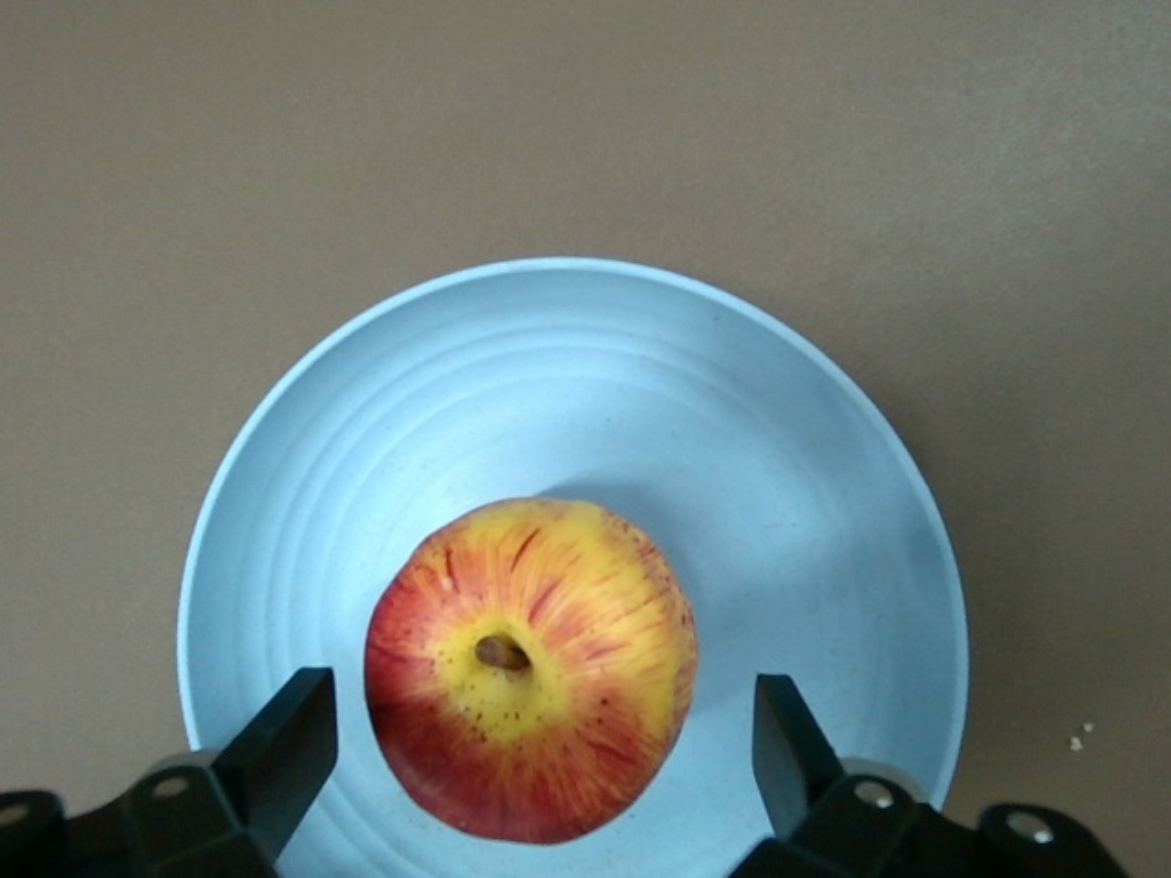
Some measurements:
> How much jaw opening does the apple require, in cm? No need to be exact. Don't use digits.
seven centimetres
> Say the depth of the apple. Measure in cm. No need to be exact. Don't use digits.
fourteen centimetres
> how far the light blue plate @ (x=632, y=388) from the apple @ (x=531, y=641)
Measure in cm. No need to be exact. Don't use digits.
eight centimetres
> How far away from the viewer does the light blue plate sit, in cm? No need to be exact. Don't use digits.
nineteen centimetres
